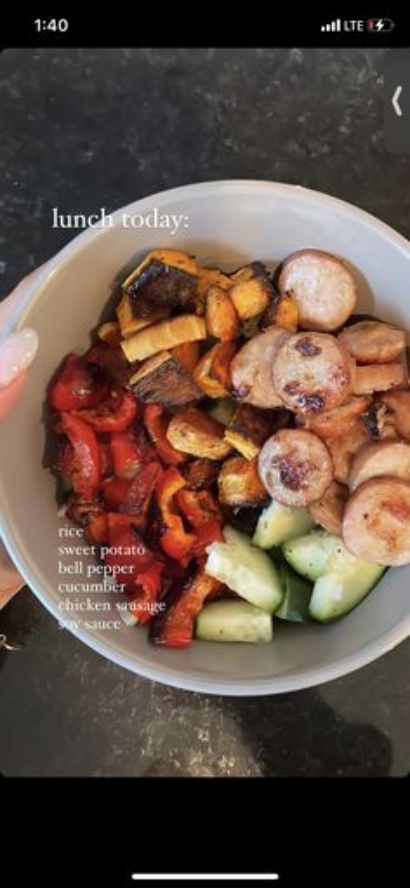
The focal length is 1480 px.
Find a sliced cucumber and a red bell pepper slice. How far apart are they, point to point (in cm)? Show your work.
Sliced cucumber: pixel (332, 574), depth ≈ 51.6 cm
Red bell pepper slice: pixel (172, 518), depth ≈ 51.1 cm
Difference in the image plane ≈ 5.9 cm
Depth difference = 51.6 − 51.1 = 0.5 cm
Total distance = √(difference in the image plane² + depth difference²) = √(5.9² + 0.5²) = 5.9 cm
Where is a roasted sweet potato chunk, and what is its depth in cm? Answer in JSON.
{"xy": [164, 336], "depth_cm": 50.1}
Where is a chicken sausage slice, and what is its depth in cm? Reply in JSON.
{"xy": [318, 289], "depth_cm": 50.9}
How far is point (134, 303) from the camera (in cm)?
50.9
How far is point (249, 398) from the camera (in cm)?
51.2
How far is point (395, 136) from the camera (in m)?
0.580
